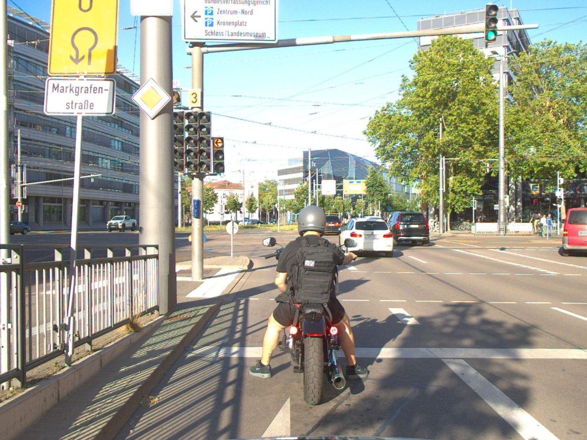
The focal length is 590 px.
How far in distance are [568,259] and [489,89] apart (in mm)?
42002

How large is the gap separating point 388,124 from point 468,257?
142 feet

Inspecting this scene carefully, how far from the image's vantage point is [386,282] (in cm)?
1399

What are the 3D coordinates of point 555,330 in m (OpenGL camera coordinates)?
(3.69, -1.48, -8.26)

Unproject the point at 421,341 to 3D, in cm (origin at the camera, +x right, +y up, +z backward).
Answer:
(160, -145, -734)

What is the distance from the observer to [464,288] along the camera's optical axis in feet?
43.0

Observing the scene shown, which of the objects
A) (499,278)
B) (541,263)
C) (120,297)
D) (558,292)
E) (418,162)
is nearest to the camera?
(120,297)

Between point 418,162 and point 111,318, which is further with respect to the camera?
point 418,162

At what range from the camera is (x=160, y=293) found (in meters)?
8.39

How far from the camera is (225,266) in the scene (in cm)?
1708

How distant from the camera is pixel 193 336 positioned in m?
7.41

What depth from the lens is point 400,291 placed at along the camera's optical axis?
12.4 m

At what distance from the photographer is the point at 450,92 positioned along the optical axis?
198 ft

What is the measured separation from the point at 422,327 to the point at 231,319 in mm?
2801

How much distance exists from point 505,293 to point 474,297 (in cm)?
111

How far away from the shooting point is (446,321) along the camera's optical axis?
8.93 meters

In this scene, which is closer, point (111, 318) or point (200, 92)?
point (111, 318)

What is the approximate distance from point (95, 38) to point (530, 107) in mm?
64881

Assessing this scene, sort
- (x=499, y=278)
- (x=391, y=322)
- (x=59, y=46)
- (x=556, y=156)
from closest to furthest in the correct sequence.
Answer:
(x=59, y=46)
(x=391, y=322)
(x=499, y=278)
(x=556, y=156)

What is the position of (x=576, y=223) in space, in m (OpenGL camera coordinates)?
(11.44, -0.12, -23.74)

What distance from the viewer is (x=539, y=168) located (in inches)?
2376

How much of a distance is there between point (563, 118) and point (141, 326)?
6907 cm

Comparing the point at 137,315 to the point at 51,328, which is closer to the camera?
the point at 51,328
